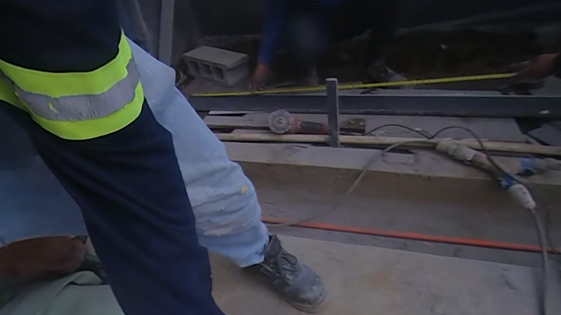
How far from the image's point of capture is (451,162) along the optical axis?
1.110m

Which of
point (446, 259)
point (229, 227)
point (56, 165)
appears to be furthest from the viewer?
point (446, 259)

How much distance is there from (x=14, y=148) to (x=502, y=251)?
1.306 meters

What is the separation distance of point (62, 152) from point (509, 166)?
121.4cm

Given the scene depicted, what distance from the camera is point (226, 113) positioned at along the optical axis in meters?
1.592

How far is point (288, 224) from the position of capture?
1290 millimetres

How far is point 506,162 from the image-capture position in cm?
105.6

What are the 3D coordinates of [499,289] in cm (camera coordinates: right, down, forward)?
(56.8, 34.1, 81.7)

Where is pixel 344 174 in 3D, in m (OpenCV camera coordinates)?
(0.246, 0.064, 1.203)

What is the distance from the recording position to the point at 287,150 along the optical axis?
1.303m

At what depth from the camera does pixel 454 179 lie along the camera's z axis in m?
1.074

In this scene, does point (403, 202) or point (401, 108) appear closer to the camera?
point (403, 202)

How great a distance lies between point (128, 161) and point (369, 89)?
1.414 meters

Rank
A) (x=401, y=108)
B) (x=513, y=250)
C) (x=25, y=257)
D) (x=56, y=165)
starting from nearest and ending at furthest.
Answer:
1. (x=56, y=165)
2. (x=25, y=257)
3. (x=513, y=250)
4. (x=401, y=108)

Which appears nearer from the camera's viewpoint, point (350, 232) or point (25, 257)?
point (25, 257)

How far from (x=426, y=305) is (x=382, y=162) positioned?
0.514m

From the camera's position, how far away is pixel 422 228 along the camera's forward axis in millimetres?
1191

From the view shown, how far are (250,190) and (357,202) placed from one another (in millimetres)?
792

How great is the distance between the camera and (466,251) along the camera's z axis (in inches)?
43.54

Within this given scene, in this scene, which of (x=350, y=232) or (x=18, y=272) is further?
(x=350, y=232)

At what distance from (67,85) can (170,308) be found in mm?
186

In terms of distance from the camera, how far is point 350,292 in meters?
0.864

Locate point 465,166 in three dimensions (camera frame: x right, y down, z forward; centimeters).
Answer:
(64.2, 3.2, 109.4)
